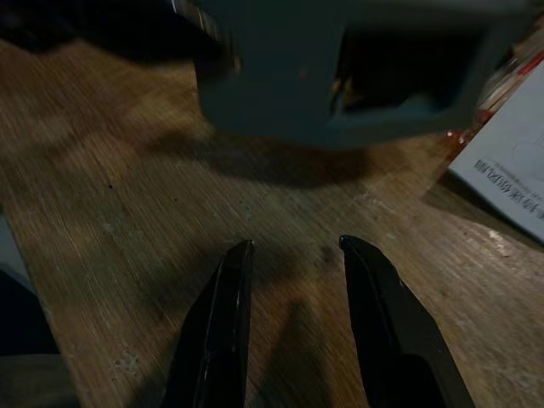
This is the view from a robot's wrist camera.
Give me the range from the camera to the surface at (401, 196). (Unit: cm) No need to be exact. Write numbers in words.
sixteen centimetres
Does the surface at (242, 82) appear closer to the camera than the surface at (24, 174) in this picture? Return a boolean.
true
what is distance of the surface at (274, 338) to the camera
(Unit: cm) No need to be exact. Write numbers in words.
thirteen centimetres
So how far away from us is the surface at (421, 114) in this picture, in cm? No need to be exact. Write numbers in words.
nine centimetres
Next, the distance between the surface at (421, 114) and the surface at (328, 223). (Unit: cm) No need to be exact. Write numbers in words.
seven centimetres
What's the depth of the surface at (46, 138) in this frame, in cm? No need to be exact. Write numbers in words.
twenty centimetres
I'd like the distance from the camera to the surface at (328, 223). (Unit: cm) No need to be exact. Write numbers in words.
fifteen centimetres
